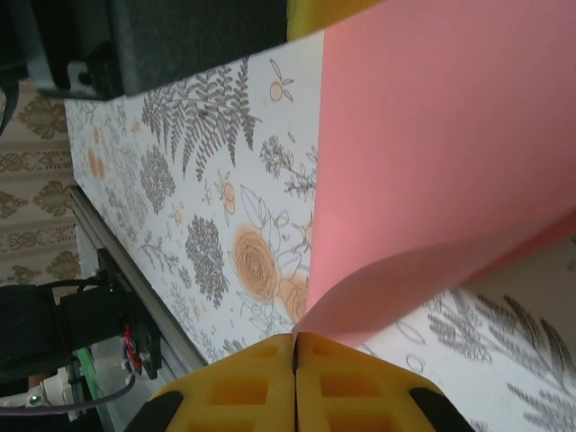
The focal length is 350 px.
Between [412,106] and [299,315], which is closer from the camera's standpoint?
[412,106]

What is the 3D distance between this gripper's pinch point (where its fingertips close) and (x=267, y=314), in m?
0.099

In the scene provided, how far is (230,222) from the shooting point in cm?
20.2

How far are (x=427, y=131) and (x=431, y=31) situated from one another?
0.089 feet

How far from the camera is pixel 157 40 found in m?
0.065

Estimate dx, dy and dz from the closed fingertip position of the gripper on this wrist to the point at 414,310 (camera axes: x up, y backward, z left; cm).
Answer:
(0.4, -2.5, -4.0)

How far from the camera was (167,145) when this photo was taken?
25.2 centimetres

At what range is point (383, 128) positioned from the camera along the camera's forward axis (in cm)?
11.4

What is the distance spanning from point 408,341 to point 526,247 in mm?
53

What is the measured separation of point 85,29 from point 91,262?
57.1 centimetres

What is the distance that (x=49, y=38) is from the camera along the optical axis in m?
0.071

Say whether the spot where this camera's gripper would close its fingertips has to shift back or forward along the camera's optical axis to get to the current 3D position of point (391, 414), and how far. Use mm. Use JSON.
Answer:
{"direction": "back", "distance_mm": 36}

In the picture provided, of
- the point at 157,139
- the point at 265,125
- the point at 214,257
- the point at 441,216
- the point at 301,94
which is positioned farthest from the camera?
the point at 157,139

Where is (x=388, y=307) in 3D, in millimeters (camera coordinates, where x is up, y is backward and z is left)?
(-33, -125, -35)

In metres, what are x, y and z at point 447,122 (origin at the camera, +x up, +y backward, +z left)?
(0.026, -0.098, -0.044)

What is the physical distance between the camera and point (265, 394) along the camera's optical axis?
0.227ft

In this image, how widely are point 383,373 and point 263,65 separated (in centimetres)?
13.4

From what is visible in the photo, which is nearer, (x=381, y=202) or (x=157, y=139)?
(x=381, y=202)

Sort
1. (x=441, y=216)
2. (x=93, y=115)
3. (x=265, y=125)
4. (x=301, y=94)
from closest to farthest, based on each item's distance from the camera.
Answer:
(x=441, y=216)
(x=301, y=94)
(x=265, y=125)
(x=93, y=115)

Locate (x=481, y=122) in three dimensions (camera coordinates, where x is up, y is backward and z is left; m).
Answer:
(0.024, -0.091, -0.050)

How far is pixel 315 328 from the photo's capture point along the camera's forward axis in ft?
0.518

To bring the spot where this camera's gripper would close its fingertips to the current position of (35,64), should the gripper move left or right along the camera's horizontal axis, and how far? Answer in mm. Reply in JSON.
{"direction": "left", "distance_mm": 54}

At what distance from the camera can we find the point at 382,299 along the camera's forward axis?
0.126 meters

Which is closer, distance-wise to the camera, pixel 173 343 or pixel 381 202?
pixel 381 202

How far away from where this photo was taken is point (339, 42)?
0.121 m

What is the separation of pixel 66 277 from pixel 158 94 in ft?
1.944
